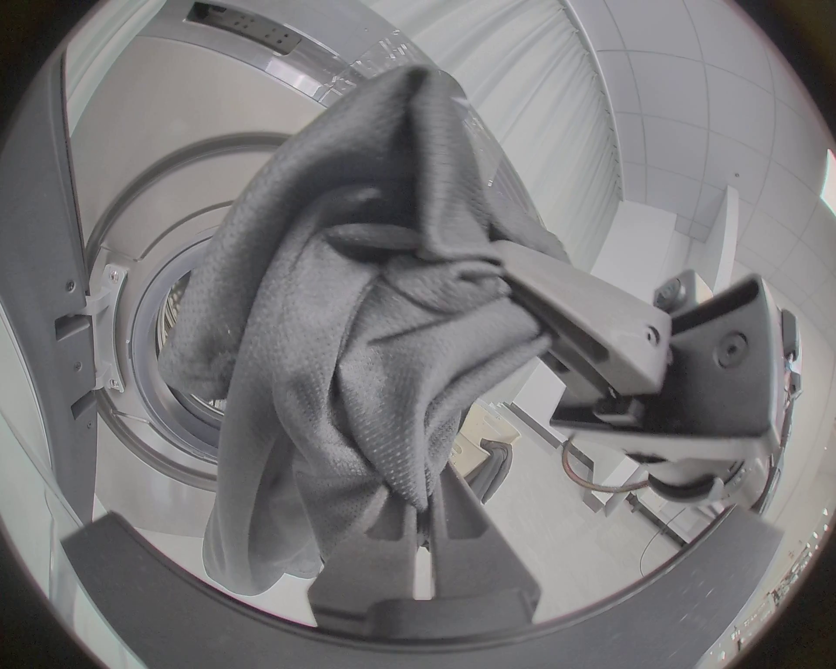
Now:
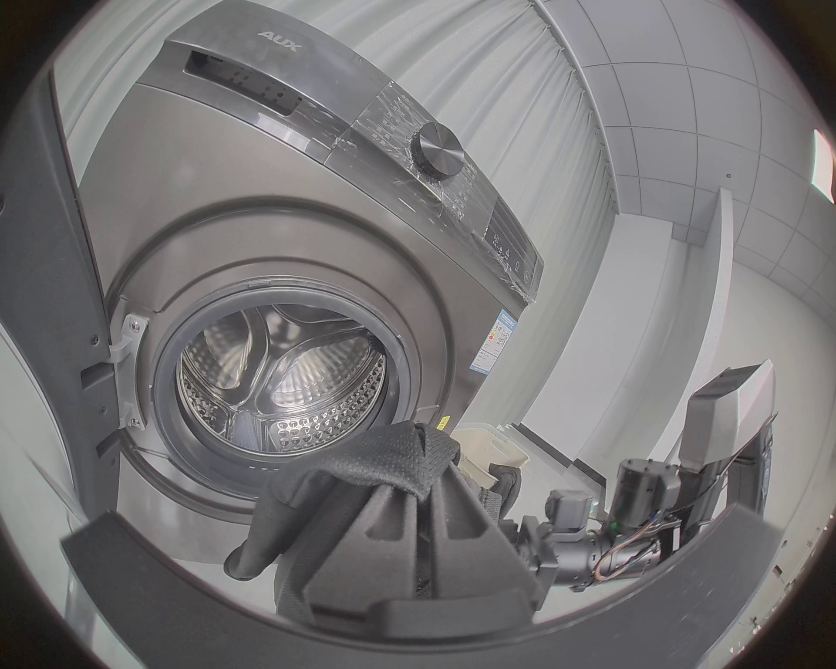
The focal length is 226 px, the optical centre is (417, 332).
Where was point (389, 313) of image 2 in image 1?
hidden
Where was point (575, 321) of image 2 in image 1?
hidden
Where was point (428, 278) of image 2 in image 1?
hidden
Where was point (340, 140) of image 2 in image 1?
[339, 78]
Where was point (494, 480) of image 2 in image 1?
[486, 454]
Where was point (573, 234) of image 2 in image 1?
[576, 214]
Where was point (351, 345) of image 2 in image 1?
hidden
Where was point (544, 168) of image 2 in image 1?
[551, 145]
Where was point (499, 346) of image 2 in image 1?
hidden
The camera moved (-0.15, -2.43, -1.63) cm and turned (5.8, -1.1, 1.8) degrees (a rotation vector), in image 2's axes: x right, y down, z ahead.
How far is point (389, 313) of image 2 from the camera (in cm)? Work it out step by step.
Match in image 1: hidden, so can't triangulate
Depth ≈ 25.7 cm
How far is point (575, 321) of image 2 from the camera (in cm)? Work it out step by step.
Match in image 1: hidden, so can't triangulate
Depth ≈ 205.5 cm
